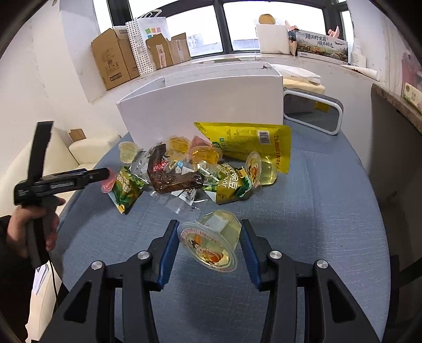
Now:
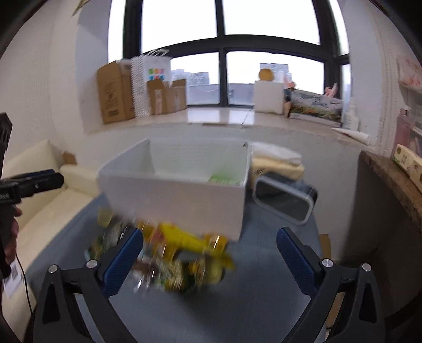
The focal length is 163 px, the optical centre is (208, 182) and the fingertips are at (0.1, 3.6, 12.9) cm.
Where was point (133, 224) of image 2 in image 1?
[163, 145]
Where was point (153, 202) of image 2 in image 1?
[183, 116]
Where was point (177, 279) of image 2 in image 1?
[232, 176]
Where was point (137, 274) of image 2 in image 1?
[178, 193]
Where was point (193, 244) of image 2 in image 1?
[240, 143]
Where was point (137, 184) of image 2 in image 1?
[164, 99]
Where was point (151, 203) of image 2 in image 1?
[181, 118]
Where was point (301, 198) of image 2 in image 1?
[330, 104]
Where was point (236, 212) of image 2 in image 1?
[278, 102]
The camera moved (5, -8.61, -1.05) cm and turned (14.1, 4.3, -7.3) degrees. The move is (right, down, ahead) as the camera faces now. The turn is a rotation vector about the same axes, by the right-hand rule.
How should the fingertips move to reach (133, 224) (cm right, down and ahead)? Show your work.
In image 1: (163, 145)
Lens distortion: too large to triangulate
Depth by eye ~ 27.4 cm
Right of the camera ~ -14.0 cm
Down from the camera ~ 7.9 cm
Offset = (right, down, depth) - fingertips = (-14.0, 7.9, 27.4) - (0.1, 3.6, 12.9) = (-14.1, 4.3, 14.5) cm
Between the fingers? no
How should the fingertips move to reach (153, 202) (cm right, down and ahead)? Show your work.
In image 1: (183, 116)
Lens distortion: too large to triangulate
Depth by eye ~ 26.6 cm
Right of the camera ~ -9.3 cm
Down from the camera ~ 3.5 cm
Offset = (right, down, depth) - fingertips = (-9.3, 3.5, 26.6) - (0.1, 3.6, 12.9) = (-9.4, -0.1, 13.7) cm
Between the fingers? no
